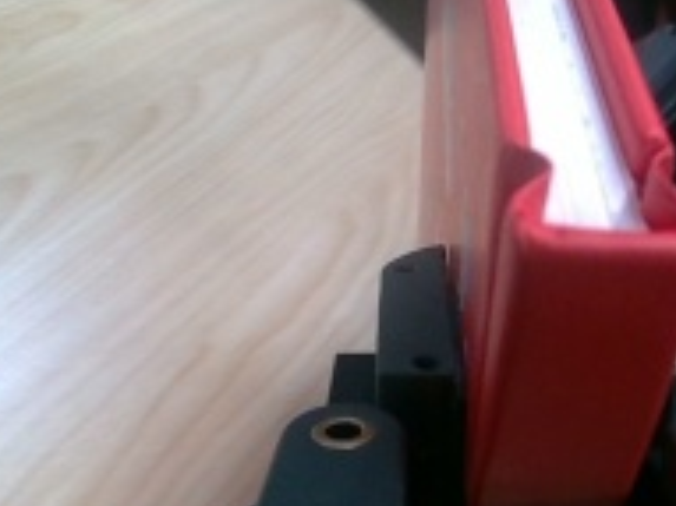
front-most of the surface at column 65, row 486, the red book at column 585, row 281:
The red book at column 585, row 281.
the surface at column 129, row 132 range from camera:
14.1 inches.
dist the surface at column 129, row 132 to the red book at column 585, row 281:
12.9 inches.
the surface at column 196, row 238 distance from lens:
13.5 inches.
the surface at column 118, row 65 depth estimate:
15.0 inches.
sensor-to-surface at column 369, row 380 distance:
3.6 inches.
